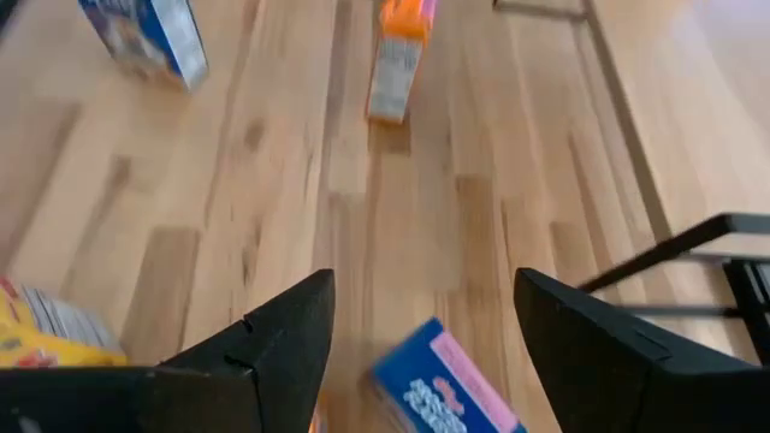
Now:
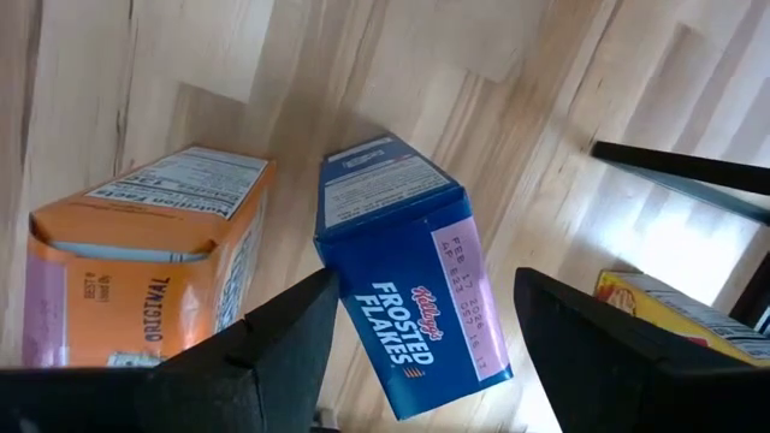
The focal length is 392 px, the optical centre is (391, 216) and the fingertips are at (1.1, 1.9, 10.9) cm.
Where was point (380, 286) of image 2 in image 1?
[415, 384]
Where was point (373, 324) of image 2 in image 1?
[418, 411]
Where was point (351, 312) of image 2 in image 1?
[403, 406]
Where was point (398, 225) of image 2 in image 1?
[413, 348]
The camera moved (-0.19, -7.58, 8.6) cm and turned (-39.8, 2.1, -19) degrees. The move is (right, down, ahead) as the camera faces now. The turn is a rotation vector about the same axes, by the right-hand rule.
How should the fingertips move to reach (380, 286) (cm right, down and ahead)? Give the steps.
In image 1: (415, 384)
Lens distortion: small
Corrected for the turn = (415, 384) rotated by (39.8, -2.1, 19) degrees = (391, 100)
Parallax in y = 100 - 286 = -186 px
Pixels from centre = 100 - 216 = -116 px
Depth = (focal length * move down - pixels from centre * move ahead) / parallax = (392 * (-7.58) - (-116) * 8.6) / (-186) = (-2971.36 - (-997.6)) / (-186) = -1973.76 / (-186) = 10.6 cm
Right of the camera = (x - centre x) * depth / focal length = (380 - 391) * 10.6 / 392 = -0.3 cm
Down from the camera = (y - centre y) * depth / focal length = (286 - 216) * 10.6 / 392 = 1.9 cm
Offset = (right, down, depth) - fingertips = (-0.3, 1.9, 10.6) - (1.1, 1.9, 10.9) = (-1.4, 0.0, -0.3) cm
Between the fingers? yes
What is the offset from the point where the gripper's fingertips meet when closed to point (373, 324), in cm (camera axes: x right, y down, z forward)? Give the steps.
In image 1: (418, 411)
Lens distortion: small
Corrected for the turn = (418, 411) rotated by (39.8, -2.1, 19) degrees = (386, 124)
Parallax in y = 124 - 324 = -200 px
Pixels from centre = 124 - 216 = -92 px
Depth = (focal length * move down - pixels from centre * move ahead) / parallax = (392 * (-7.58) - (-92) * 8.6) / (-200) = (-2971.36 - (-791.2)) / (-200) = -2180.16 / (-200) = 10.9 cm
Right of the camera = (x - centre x) * depth / focal length = (373 - 391) * 10.9 / 392 = -0.5 cm
Down from the camera = (y - centre y) * depth / focal length = (324 - 216) * 10.9 / 392 = 3.0 cm
Offset = (right, down, depth) - fingertips = (-0.5, 3.0, 10.9) - (1.1, 1.9, 10.9) = (-1.6, 1.1, 0.0) cm
Between the fingers? maybe
